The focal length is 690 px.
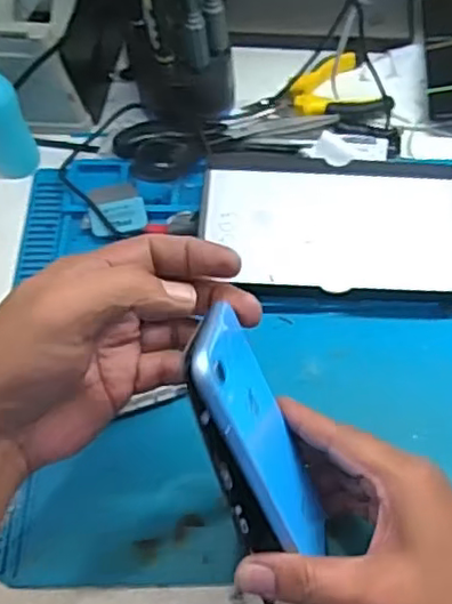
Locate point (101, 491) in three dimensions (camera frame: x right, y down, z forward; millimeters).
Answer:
(-77, 119, 432)

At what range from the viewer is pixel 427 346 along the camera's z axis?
468 mm

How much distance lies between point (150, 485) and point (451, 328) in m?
0.232

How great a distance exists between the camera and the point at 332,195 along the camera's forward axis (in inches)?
21.13

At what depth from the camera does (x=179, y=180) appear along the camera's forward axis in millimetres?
553

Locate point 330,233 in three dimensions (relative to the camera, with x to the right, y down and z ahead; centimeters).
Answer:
(7.9, -5.0, 51.6)

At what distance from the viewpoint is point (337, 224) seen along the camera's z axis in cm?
52.2

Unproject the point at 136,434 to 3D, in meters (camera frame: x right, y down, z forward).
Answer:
(-0.056, 0.085, 0.442)

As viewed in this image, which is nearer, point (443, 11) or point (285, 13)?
point (443, 11)

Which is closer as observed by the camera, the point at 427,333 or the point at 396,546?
the point at 396,546

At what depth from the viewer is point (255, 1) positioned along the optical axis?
715mm

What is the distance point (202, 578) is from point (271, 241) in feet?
0.792

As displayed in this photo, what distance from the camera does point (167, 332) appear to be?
0.388 meters

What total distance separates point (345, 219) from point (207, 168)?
112 millimetres

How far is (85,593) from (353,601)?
0.176 meters

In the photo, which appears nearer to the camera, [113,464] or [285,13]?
[113,464]

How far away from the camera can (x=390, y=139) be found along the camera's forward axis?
559 mm

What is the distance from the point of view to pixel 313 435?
0.358 meters

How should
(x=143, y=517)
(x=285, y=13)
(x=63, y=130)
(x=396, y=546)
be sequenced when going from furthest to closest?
(x=285, y=13) → (x=63, y=130) → (x=143, y=517) → (x=396, y=546)

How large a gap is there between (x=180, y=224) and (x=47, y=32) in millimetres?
164

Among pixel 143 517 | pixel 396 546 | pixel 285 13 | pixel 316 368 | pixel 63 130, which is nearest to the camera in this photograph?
pixel 396 546

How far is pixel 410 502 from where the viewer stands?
0.315 meters
